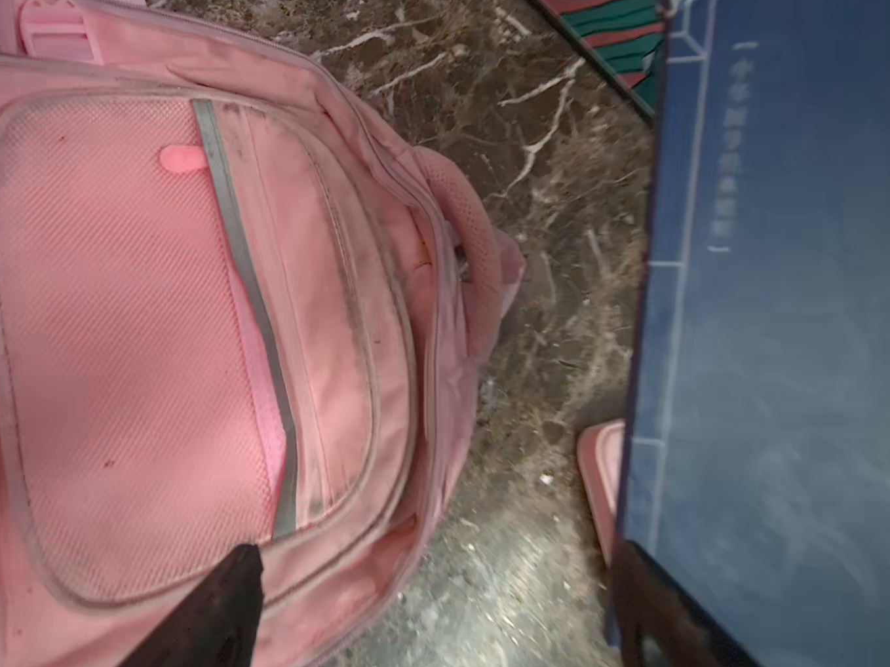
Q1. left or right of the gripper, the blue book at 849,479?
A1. right

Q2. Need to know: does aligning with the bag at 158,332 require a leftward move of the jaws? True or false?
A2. True.

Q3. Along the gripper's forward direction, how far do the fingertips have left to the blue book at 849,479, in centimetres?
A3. 2.2

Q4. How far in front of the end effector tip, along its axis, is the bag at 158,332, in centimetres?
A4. 12.1

